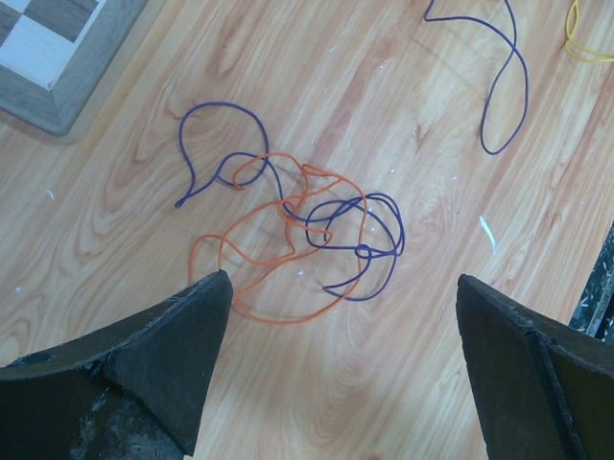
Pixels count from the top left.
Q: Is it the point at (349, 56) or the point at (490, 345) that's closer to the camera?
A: The point at (490, 345) is nearer.
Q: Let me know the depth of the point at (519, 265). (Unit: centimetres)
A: Depth: 34.1 cm.
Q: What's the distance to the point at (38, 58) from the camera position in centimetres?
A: Roughly 26.5 cm.
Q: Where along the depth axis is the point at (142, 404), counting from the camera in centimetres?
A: Roughly 8.8 cm from the viewpoint.
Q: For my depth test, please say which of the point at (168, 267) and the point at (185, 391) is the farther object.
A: The point at (168, 267) is the farther one.
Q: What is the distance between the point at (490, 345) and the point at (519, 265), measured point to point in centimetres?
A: Looks like 26.7 cm.
